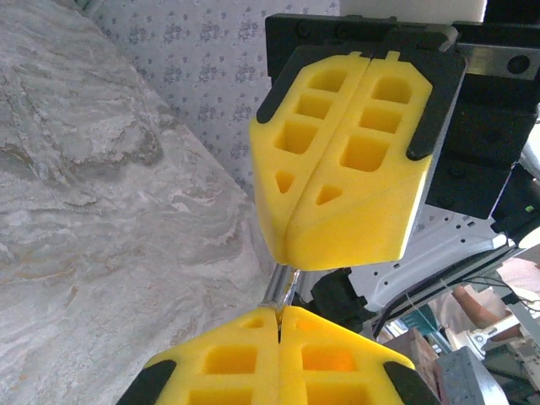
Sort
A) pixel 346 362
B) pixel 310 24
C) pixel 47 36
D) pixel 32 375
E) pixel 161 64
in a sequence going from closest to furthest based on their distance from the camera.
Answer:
1. pixel 346 362
2. pixel 310 24
3. pixel 32 375
4. pixel 47 36
5. pixel 161 64

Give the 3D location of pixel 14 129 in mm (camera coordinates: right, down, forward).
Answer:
(-299, -85, 377)

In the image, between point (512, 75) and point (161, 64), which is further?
point (161, 64)

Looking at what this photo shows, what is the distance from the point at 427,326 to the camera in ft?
3.336

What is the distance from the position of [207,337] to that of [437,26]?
0.117 m

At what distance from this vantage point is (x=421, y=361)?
0.671m

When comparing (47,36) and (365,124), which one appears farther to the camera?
(47,36)

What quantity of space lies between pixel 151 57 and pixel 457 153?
2.595 feet

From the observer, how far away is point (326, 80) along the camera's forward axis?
0.337 feet

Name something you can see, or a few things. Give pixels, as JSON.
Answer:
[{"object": "slim metal key", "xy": [283, 291]}]

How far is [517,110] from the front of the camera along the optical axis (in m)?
0.113

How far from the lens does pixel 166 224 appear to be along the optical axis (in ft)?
1.567

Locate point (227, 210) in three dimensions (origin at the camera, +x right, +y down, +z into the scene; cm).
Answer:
(-9.0, 1.4, 63.6)

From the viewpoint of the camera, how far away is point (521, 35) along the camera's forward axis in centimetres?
10.6

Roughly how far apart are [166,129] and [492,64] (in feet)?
2.029

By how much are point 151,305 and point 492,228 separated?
41.0 centimetres

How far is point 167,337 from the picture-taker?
0.364 m

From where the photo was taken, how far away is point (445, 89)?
87 mm
